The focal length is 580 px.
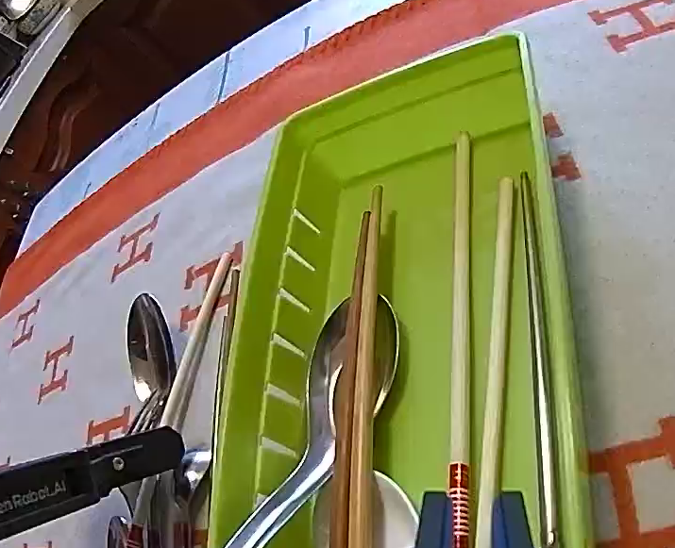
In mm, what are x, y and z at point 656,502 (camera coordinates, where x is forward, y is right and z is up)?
(139, 91, -66)

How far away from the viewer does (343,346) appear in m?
0.22

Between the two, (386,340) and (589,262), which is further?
(386,340)

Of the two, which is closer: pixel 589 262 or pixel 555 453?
pixel 555 453

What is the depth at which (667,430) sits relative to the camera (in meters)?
0.15

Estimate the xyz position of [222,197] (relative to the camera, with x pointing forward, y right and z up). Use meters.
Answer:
(0.361, -0.074, 0.049)

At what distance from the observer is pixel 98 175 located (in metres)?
0.55

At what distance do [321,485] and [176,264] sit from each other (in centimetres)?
20.5

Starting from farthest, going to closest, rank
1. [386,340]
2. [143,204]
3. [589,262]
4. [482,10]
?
1. [143,204]
2. [482,10]
3. [386,340]
4. [589,262]

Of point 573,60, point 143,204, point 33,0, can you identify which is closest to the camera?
point 573,60

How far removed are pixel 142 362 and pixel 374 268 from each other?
141mm

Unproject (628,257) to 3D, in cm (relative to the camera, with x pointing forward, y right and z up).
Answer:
(18.6, 10.1, 0.8)

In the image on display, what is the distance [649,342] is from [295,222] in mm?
154

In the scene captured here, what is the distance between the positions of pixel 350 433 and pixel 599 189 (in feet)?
0.43

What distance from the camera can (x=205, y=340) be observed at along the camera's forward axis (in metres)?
0.30

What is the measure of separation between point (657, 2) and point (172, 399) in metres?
0.32

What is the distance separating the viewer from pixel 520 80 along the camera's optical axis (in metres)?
0.23

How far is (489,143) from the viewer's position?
0.25m

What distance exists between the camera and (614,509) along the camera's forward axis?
146mm

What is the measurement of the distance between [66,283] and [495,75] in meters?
0.38

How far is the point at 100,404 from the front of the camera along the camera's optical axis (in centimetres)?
33.4

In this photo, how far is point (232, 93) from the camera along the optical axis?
1.478 feet
